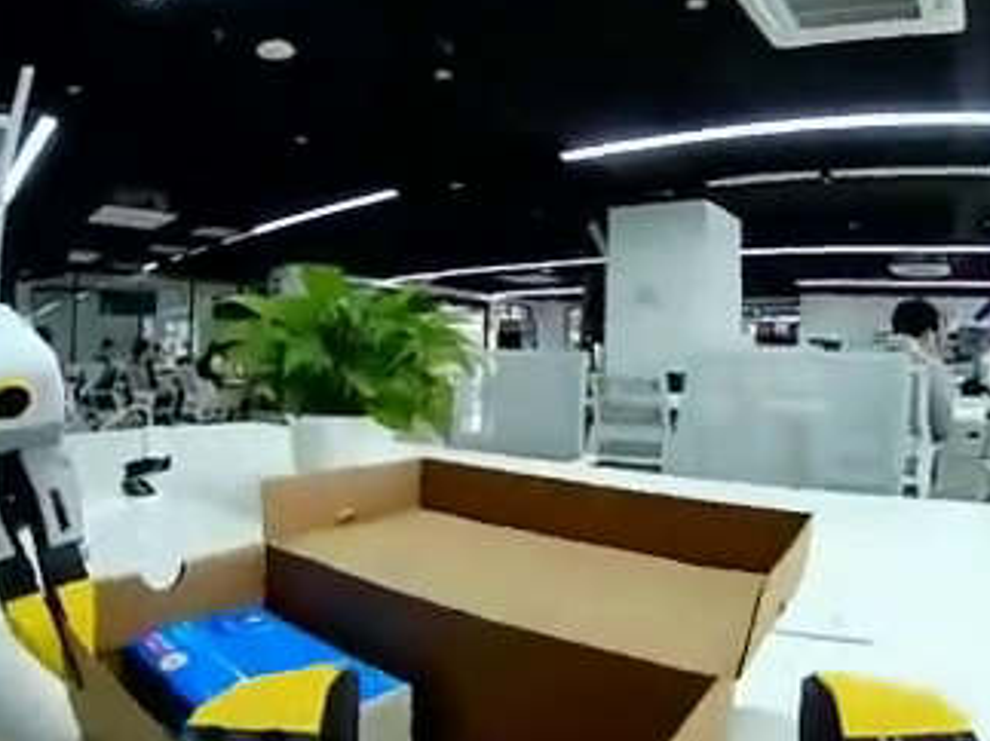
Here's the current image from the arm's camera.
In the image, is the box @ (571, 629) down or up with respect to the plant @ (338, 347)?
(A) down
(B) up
A
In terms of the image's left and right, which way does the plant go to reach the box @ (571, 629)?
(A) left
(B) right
B
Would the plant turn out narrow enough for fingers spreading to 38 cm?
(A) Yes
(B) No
A
